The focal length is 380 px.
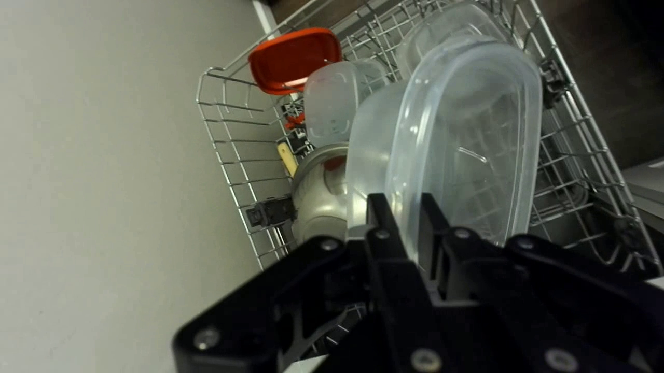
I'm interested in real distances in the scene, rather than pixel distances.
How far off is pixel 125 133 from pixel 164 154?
7.1 centimetres

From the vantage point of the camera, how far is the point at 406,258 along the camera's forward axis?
0.362 ft

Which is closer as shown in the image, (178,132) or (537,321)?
(537,321)

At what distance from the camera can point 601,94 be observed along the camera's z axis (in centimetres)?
113.9

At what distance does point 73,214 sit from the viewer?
528 millimetres

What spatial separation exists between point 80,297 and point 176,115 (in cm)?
36.5

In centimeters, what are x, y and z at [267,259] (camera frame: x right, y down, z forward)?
(-12.4, 13.5, 70.5)

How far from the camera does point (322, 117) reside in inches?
25.74

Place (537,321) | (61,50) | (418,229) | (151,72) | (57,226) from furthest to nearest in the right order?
(151,72) > (61,50) > (57,226) > (418,229) > (537,321)

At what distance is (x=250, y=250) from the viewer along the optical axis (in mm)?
768

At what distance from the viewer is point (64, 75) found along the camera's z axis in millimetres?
580

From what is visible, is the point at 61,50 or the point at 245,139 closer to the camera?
the point at 61,50

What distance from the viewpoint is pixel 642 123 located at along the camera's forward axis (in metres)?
1.09

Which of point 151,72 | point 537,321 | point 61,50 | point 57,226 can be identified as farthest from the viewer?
point 151,72

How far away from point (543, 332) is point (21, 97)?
2.193 feet

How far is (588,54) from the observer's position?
1165 millimetres

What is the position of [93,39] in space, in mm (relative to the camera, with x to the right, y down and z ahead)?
(-404, -248, 638)

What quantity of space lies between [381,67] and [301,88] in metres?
0.18

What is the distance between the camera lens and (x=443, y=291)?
134 millimetres

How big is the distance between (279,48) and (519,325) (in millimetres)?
632

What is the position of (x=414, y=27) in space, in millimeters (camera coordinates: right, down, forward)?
(138, -278, 659)

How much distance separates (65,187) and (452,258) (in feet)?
1.91

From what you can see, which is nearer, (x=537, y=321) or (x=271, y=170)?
(x=537, y=321)
